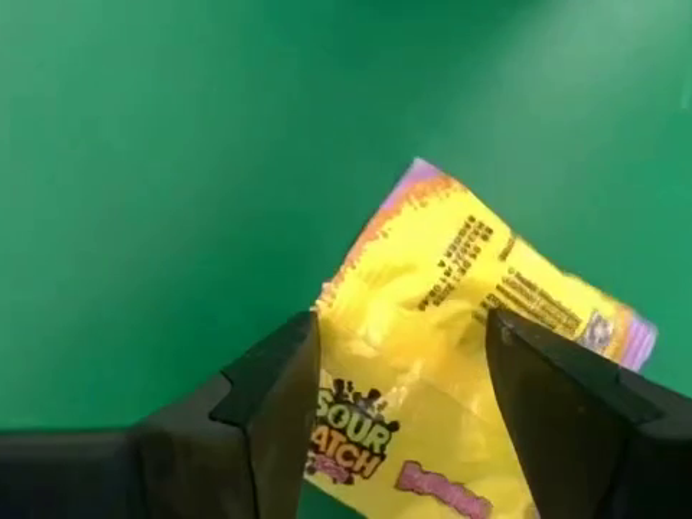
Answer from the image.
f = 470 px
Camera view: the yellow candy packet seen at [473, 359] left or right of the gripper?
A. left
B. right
B
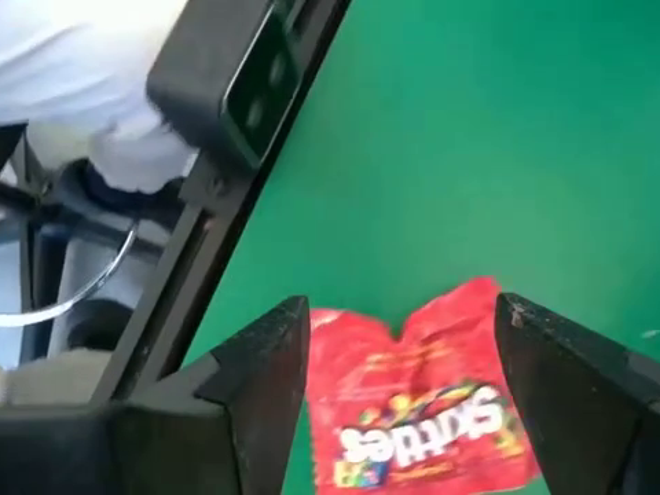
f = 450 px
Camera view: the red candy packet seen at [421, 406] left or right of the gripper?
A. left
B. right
B
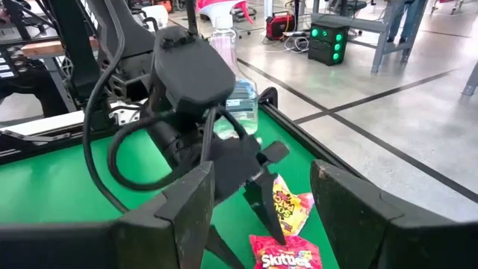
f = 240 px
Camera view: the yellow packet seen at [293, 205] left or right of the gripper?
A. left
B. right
B
